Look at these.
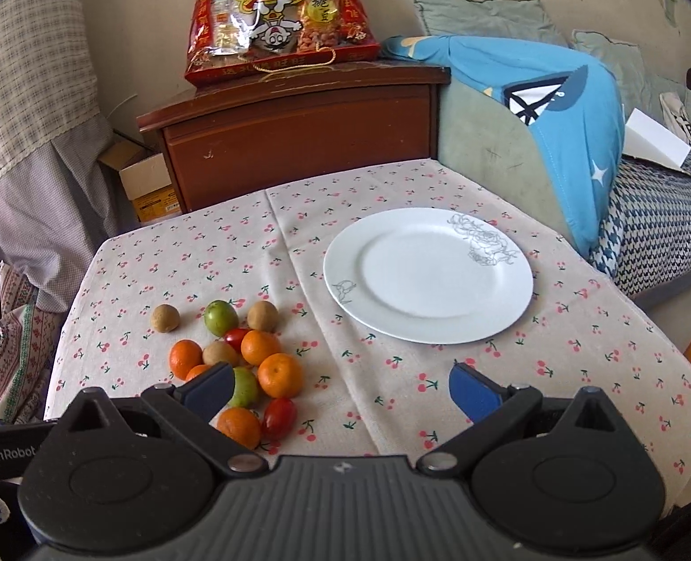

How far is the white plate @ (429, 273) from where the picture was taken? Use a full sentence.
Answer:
Along the camera's viewing axis, the white plate @ (429, 273) is 31.0 cm out.
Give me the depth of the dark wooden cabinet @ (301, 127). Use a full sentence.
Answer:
The photo places the dark wooden cabinet @ (301, 127) at a depth of 46.0 cm.
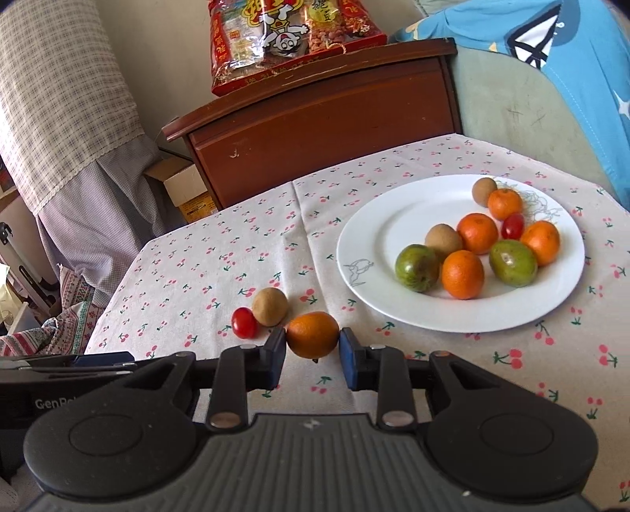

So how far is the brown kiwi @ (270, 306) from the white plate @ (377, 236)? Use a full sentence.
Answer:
The distance separating the brown kiwi @ (270, 306) and the white plate @ (377, 236) is roughly 10.9 cm.
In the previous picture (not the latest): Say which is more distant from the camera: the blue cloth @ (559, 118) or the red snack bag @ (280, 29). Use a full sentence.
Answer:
Of the blue cloth @ (559, 118) and the red snack bag @ (280, 29), the one farther from the camera is the red snack bag.
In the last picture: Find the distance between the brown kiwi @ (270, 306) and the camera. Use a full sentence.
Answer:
The depth of the brown kiwi @ (270, 306) is 20.3 cm.
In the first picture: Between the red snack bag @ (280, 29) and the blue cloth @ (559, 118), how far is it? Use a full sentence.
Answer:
Between the blue cloth @ (559, 118) and the red snack bag @ (280, 29), the distance is 52.1 cm.
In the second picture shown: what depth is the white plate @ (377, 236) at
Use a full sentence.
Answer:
The distance from the camera to the white plate @ (377, 236) is 24.5 cm.
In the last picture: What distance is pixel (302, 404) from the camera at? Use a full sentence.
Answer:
Pixel (302, 404) sits 15.1 cm from the camera.
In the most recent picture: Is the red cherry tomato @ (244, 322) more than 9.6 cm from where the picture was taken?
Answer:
yes
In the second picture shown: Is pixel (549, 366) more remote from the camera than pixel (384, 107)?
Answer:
no
